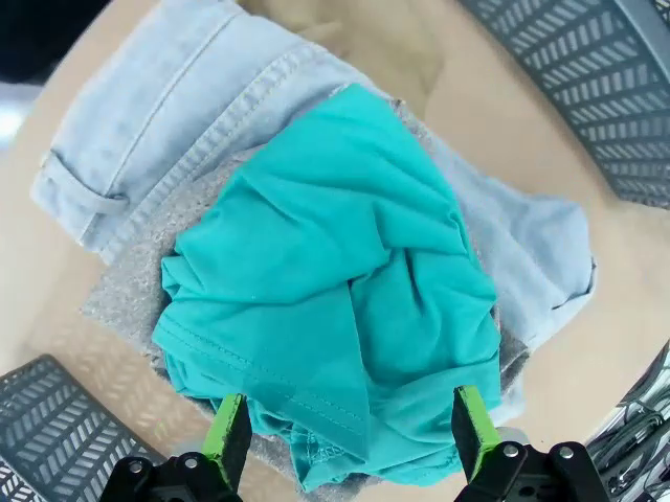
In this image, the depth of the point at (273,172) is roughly 153 millimetres.
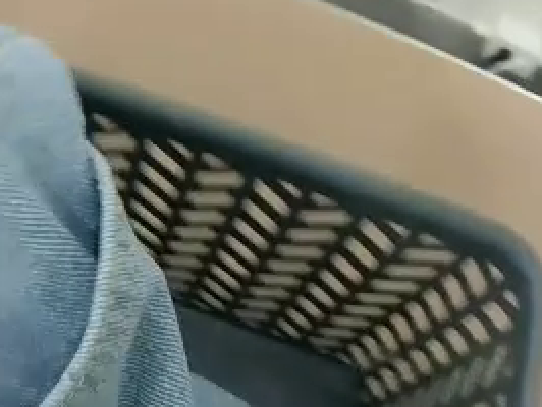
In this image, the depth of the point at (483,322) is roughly 263 millimetres.
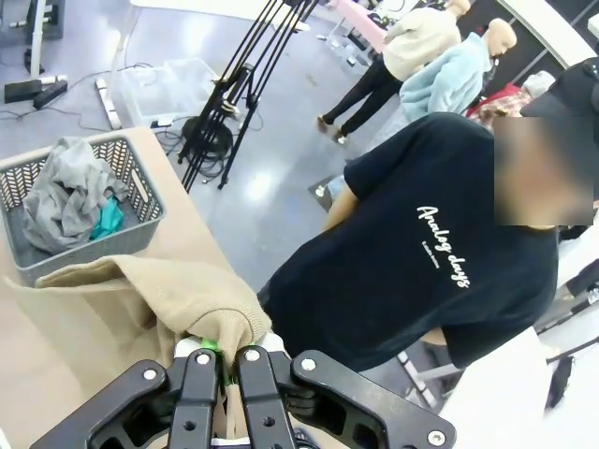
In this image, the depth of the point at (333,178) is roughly 2302 millimetres.
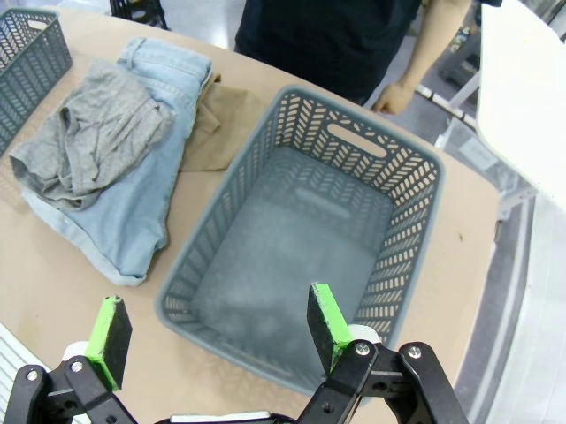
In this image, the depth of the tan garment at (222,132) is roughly 439 millimetres.
